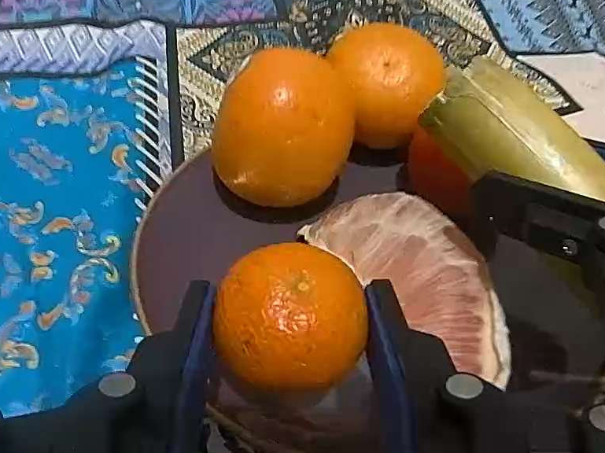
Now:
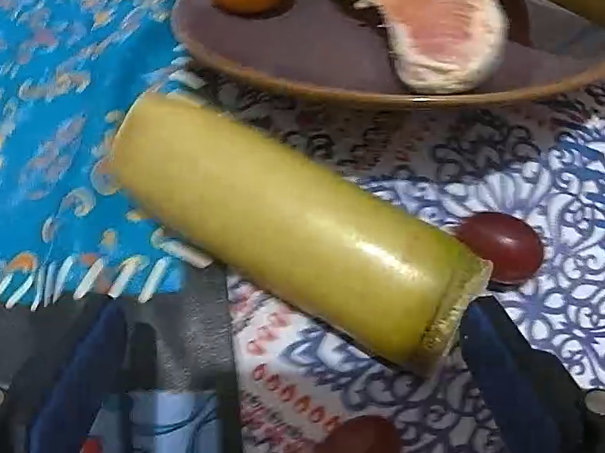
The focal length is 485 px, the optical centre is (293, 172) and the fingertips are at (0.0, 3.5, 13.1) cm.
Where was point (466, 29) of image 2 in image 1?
[476, 360]
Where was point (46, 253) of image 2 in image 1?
out of view
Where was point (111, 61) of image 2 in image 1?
[67, 345]
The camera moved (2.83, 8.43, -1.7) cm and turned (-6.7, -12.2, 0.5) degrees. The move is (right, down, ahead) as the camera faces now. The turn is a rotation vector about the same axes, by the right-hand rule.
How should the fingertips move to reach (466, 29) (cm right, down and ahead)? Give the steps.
Match in image 1: (476, 360)
Lens distortion: too large to triangulate
Depth ~ 13.6 cm
Right of the camera ~ 5.2 cm
Down from the camera ~ -4.3 cm
From the fingertips = (right, down, depth) - fingertips = (5.2, -4.3, 13.6) - (0.0, 3.5, 13.1) = (5.2, -7.8, 0.5) cm
Between the fingers? no
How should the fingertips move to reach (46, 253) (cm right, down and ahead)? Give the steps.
Match in image 1: out of view, so can't triangulate
Depth ~ 14.8 cm
Right of the camera ~ -8.4 cm
Down from the camera ~ 2.8 cm
From the fingertips = (right, down, depth) - fingertips = (-8.4, 2.8, 14.8) - (0.0, 3.5, 13.1) = (-8.4, -0.7, 1.7) cm
Between the fingers? no
